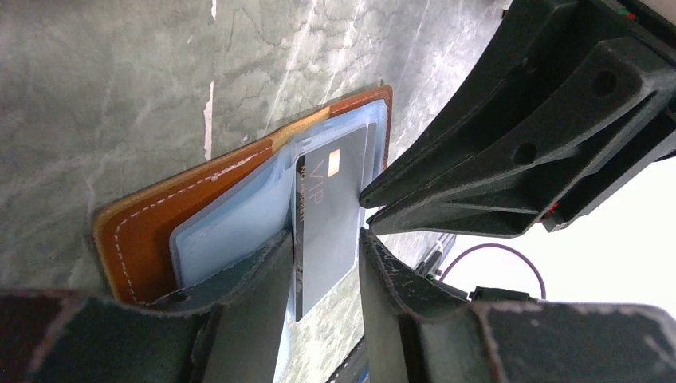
Judging by the picture, is the gripper right of the card holder located at x=143, y=231 or left of it?
Right

Relative to where the dark grey VIP card located at x=327, y=215 is, is the card holder located at x=143, y=231 closer to the lens or farther from it?
Closer

left or right: which way does the card holder located at x=143, y=231 go to reach the dark grey VIP card located at x=327, y=215?
Right

